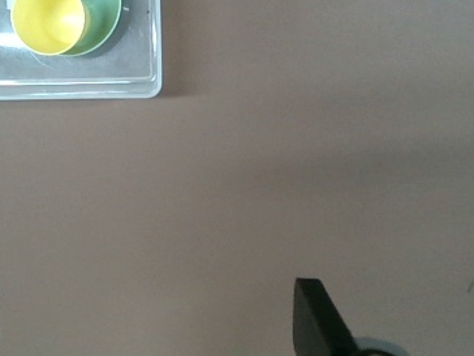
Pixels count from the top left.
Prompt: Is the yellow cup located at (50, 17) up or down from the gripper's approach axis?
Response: up

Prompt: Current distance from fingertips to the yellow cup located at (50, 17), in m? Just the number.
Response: 0.405

